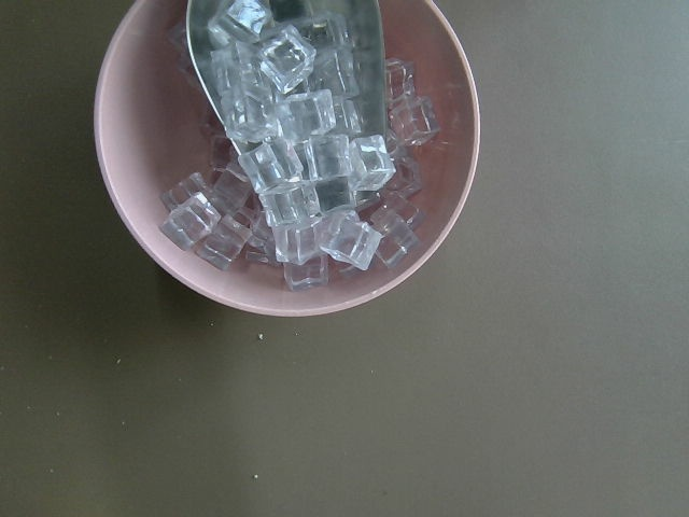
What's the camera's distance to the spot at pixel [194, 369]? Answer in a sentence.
It's about 350 millimeters away.
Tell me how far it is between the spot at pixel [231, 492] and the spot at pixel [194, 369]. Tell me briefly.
About 92 millimeters apart.
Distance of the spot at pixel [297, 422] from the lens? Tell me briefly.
Looks like 357 millimeters.
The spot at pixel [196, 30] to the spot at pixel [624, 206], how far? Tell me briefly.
Roughly 322 millimeters in a straight line.
